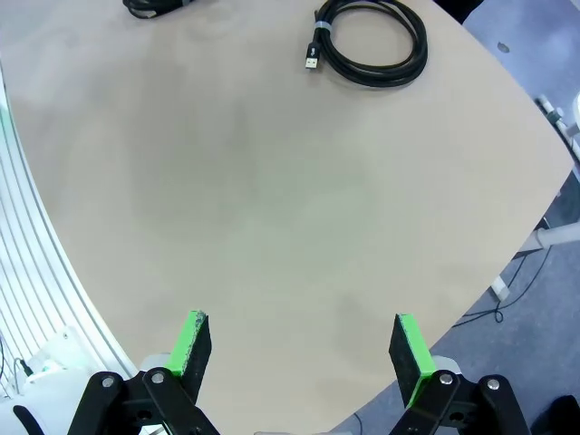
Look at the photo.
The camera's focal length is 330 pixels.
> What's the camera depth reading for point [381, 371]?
301 mm
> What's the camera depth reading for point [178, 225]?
321 mm
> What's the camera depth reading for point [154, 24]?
362 mm
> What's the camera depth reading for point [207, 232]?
320 mm
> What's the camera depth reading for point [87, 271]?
313 mm
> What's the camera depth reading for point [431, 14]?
368 mm
